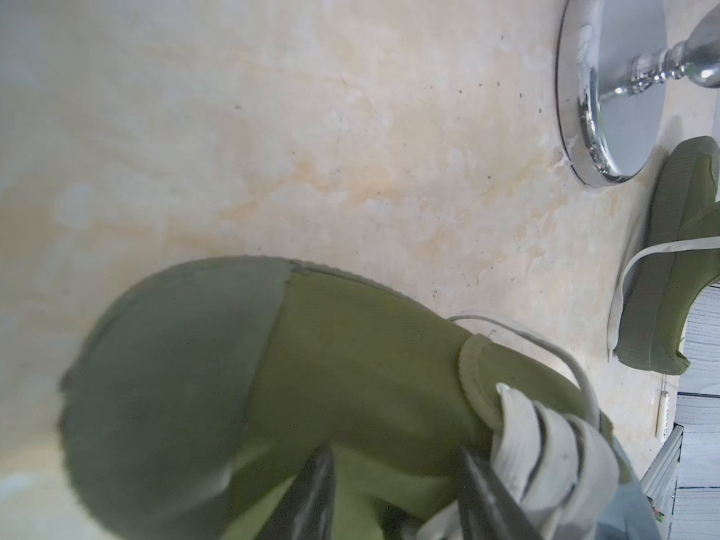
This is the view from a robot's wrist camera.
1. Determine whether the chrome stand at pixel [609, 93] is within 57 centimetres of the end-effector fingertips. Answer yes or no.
Yes
